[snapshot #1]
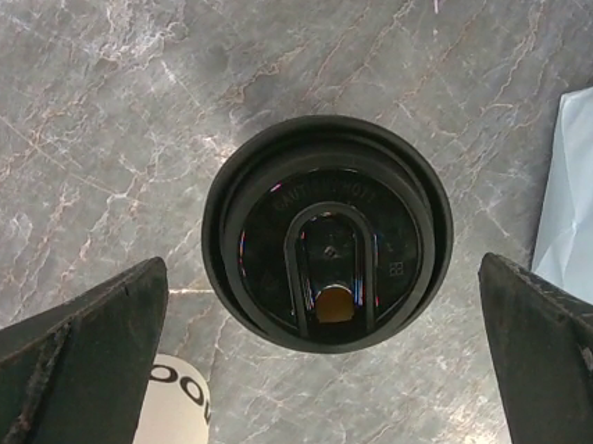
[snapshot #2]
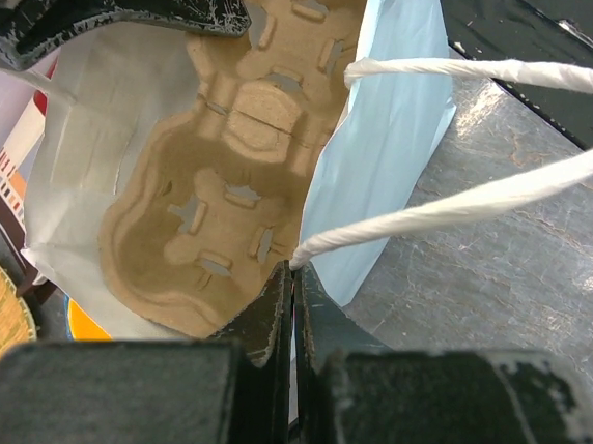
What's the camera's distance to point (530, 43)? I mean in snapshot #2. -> ~346 millimetres
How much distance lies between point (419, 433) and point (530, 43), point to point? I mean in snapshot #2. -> ~409 millimetres
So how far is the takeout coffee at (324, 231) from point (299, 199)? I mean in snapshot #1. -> ~14 millimetres
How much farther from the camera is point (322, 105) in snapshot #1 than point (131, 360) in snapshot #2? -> 255 millimetres
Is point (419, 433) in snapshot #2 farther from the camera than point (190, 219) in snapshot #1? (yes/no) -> No
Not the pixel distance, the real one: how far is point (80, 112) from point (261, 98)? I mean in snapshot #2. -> ~97 millimetres
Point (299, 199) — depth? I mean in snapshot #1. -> ~177 millimetres
